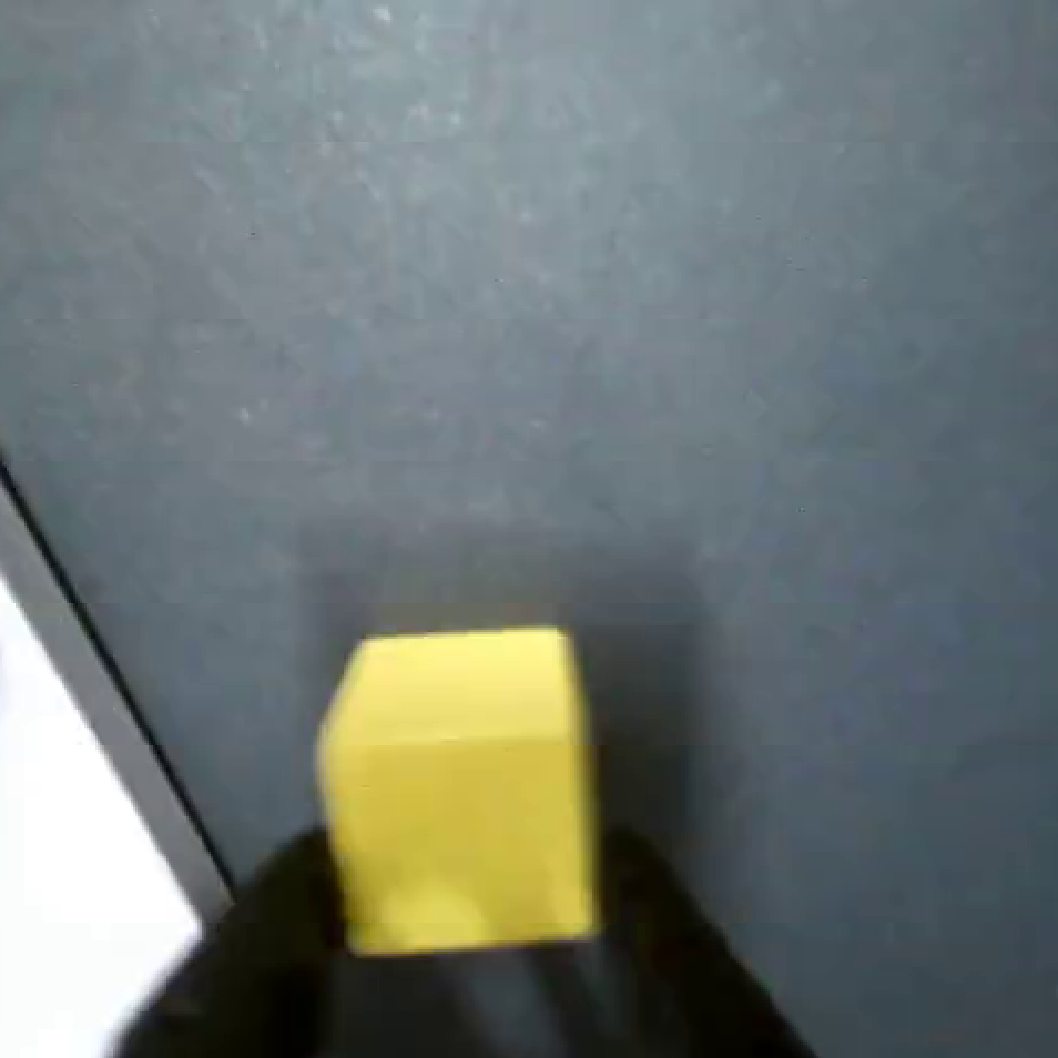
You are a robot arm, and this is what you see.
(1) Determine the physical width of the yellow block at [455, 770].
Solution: The yellow block at [455, 770] measures 2.4 cm across.
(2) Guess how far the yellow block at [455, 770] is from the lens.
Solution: The distance from the camera to the yellow block at [455, 770] is 6.9 cm.
